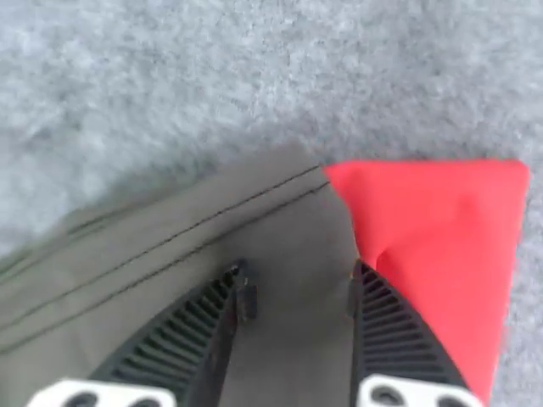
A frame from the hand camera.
**Question:** Pixel x=333, y=97: how much farther than pixel x=76, y=292? Give it in millimetres.
**Answer:** 23 millimeters.

**Question:** Pixel x=340, y=118: how much farther than pixel x=203, y=229? Give it in millimetres.
**Answer:** 21 millimeters.

**Question:** Pixel x=12, y=236: how much farther than pixel x=389, y=395?
A) 68 millimeters
B) 35 millimeters
**Answer:** A)

**Question:** Work out how far pixel x=203, y=229 is from the olive shirt at x=169, y=247. Give it in millimetres.
**Answer:** 13 millimeters.

**Question:** What distance is the olive shirt at x=169, y=247 from the camera at?
A) 97 millimeters
B) 192 millimeters
C) 136 millimeters
**Answer:** C)

